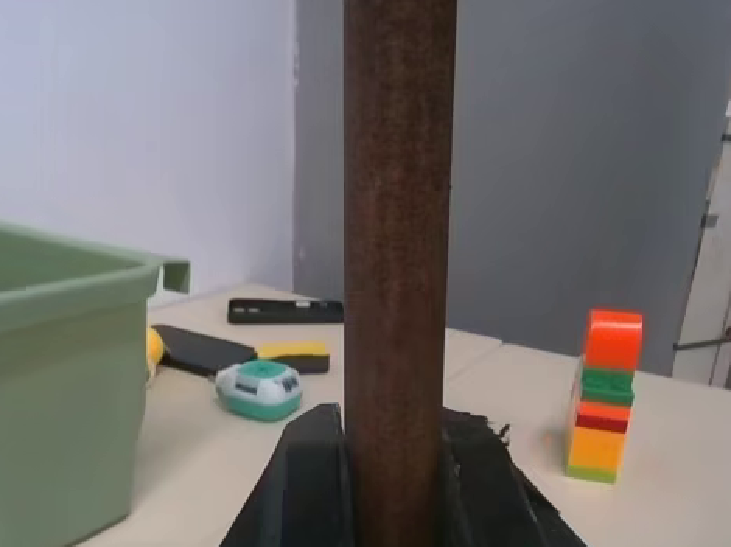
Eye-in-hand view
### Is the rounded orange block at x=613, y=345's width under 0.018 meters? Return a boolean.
false

